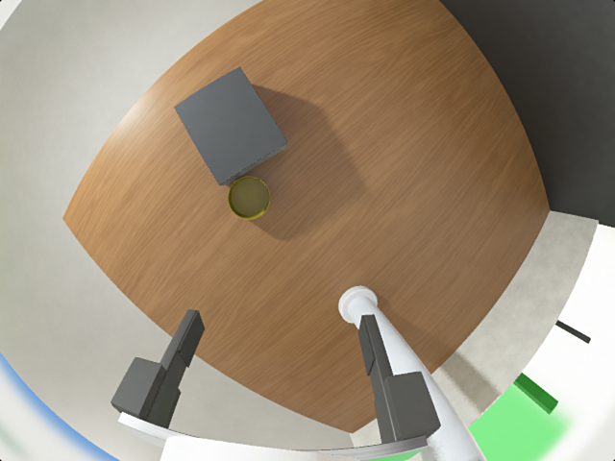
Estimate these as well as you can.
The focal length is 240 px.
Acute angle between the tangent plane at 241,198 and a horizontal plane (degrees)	0 deg
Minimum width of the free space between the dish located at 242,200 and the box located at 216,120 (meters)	0.005 m
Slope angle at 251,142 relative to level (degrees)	0 deg
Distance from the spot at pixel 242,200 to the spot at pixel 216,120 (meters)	0.159 m
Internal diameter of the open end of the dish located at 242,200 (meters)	0.075 m
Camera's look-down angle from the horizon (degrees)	76 deg
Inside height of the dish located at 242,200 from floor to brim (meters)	0.030 m
